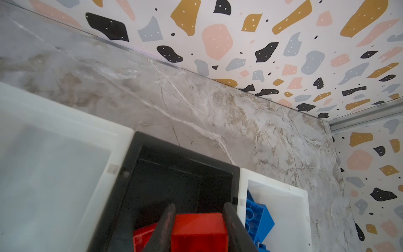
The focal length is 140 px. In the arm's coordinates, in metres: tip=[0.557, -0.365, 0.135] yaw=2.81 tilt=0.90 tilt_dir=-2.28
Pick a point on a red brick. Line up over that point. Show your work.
Red brick: pixel (199, 231)
Going straight down, the gripper lands at: (197, 214)
Offset right in the image ≈ -0.006 m
Offset up in the image ≈ -0.006 m
Image right, in the arm's axes = (cos(yaw), sin(yaw)) = (cos(2.81), sin(2.81)) = (-0.946, 0.326)
Image up, in the arm's axes = (-sin(yaw), cos(yaw)) = (-0.326, -0.946)
Move = offset right × image right + offset up × image up = -0.006 × (-0.946, 0.326) + (-0.006) × (-0.326, -0.946) = (0.008, 0.004) m
Goal = tip + move = (0.557, -0.365) + (0.008, 0.004) = (0.565, -0.361) m
Distance to move = √(0.008² + 0.004²) = 0.009 m
Lined up to begin with (within 0.02 m)? 0.009 < 0.02, so yes
